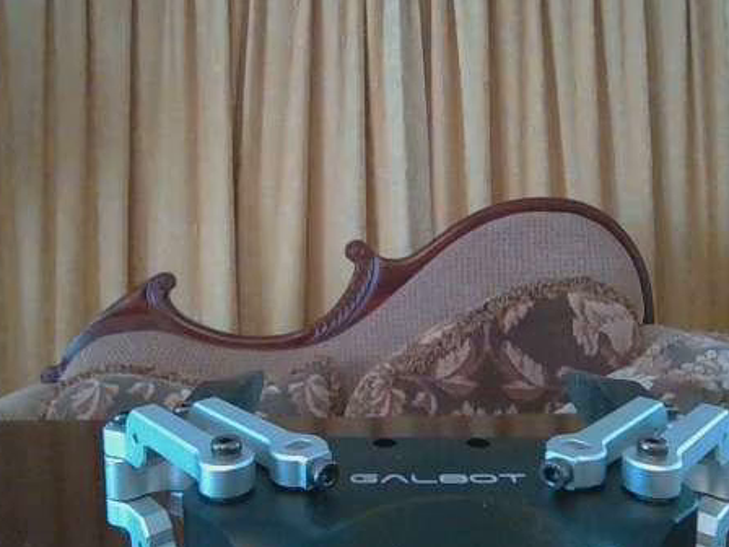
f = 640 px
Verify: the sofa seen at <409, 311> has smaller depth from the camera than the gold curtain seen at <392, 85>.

yep

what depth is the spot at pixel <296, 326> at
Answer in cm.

About 232.4 cm.

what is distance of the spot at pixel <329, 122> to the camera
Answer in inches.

It's roughly 90.7 in from the lens.

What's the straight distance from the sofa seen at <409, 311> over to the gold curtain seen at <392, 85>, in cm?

Best guess: 93.0 cm.

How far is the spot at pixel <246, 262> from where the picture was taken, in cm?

Somewhere near 234.0 cm.

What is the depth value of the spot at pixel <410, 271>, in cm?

Its depth is about 179.4 cm.

